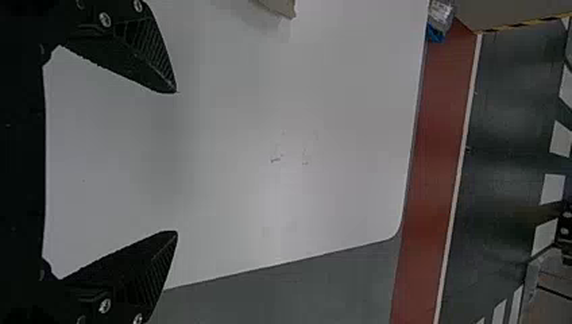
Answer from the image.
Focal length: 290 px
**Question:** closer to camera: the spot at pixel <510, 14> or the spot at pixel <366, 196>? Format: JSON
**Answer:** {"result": "spot at pixel <366, 196>"}

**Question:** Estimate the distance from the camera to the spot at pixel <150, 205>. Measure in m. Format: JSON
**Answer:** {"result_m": 0.28}

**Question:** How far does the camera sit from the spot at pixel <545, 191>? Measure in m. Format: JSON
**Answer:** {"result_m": 5.27}

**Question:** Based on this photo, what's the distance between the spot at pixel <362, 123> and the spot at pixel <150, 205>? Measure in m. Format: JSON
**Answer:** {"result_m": 0.33}

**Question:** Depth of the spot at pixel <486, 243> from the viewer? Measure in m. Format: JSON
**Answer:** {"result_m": 3.49}

